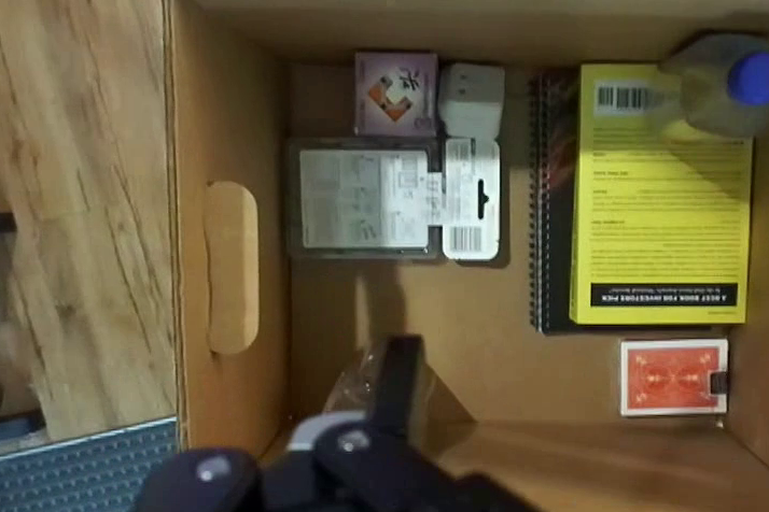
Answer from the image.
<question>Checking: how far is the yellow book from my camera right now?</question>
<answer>634 millimetres</answer>
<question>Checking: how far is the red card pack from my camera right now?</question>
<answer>675 millimetres</answer>
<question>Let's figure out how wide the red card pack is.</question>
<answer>66 millimetres</answer>
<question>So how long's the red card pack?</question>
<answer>92 millimetres</answer>
